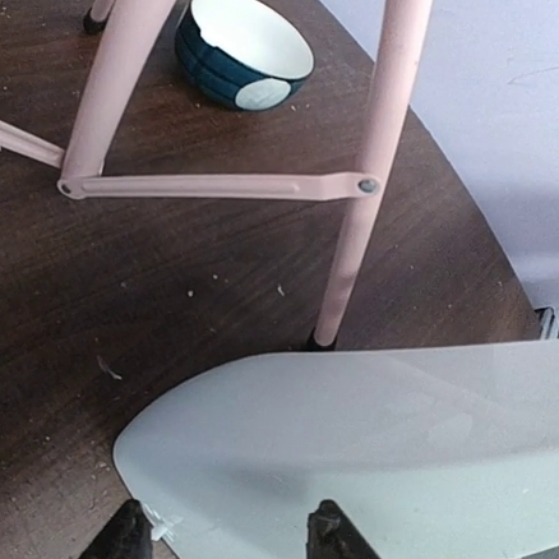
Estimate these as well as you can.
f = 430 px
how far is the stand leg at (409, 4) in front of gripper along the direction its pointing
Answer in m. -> About 0.053 m.
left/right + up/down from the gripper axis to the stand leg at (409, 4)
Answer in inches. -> You'd move 1.9 in right and 4.8 in up.
